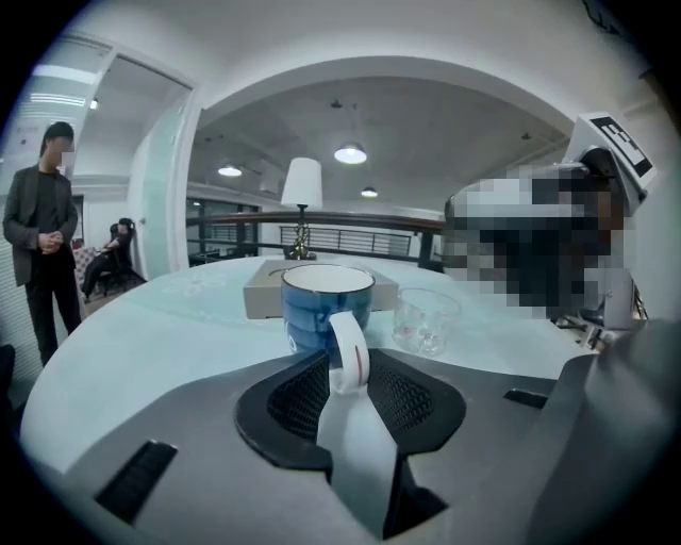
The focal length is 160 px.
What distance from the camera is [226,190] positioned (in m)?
3.515

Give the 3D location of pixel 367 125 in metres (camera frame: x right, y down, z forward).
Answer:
(0.443, -2.879, 2.487)

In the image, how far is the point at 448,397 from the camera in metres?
0.047

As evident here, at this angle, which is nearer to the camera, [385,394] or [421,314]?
[385,394]

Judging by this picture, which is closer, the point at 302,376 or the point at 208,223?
the point at 302,376

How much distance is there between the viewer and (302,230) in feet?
1.935

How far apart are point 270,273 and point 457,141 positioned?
4.220 m

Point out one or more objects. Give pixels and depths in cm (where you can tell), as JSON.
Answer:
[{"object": "cup", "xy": [327, 306]}, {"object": "glass", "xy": [425, 320]}, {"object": "white handle", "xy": [348, 352], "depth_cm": 9.4}]

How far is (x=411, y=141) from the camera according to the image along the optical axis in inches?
109.77

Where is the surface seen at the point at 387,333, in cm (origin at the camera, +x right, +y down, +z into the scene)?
(5.7, 8.2, 20.3)

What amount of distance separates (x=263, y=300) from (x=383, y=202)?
553.3cm

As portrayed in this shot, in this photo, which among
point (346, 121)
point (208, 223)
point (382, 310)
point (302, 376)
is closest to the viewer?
point (302, 376)

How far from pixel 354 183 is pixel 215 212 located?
13.955 feet

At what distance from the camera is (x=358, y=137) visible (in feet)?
9.651

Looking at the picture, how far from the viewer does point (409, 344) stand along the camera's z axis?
169mm

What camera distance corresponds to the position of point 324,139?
3.068m

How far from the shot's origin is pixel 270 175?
3729mm

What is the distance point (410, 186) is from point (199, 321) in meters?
5.487
